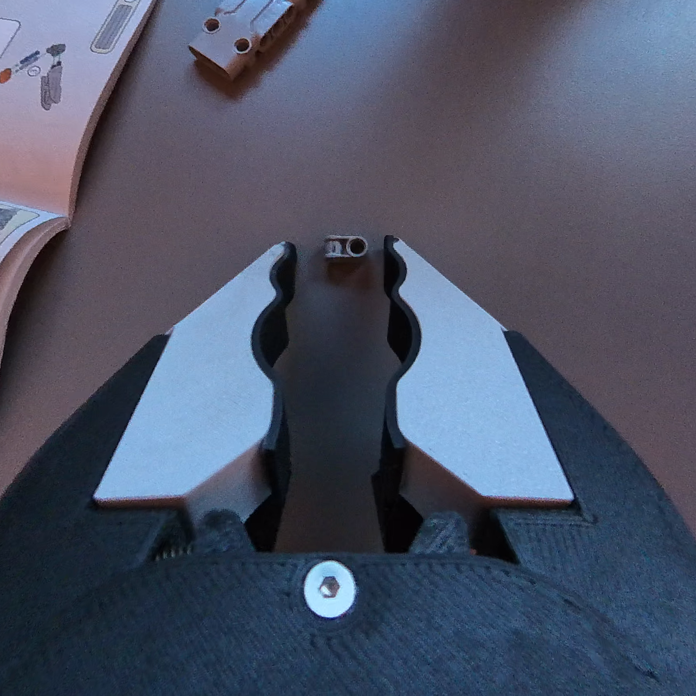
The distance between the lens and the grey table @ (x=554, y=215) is 15 cm.
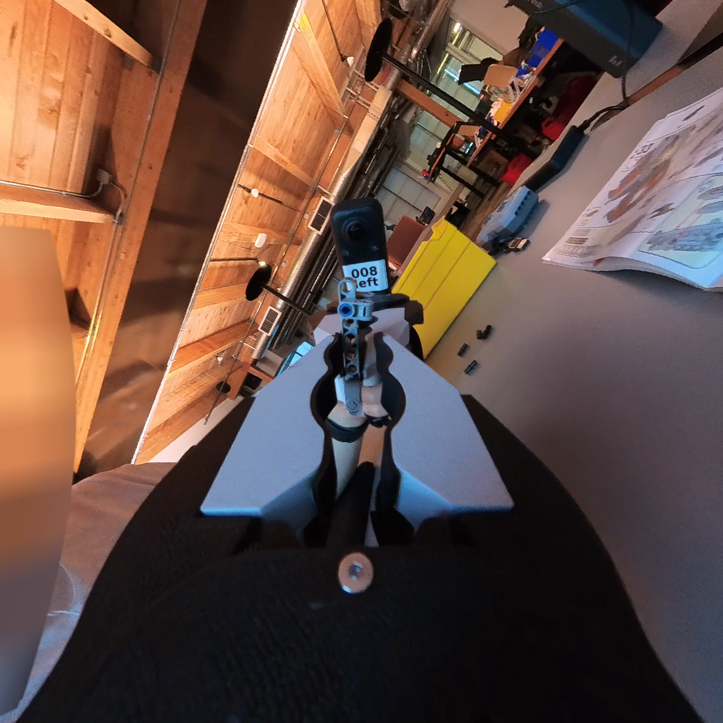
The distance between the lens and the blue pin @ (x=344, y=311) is 14 cm.
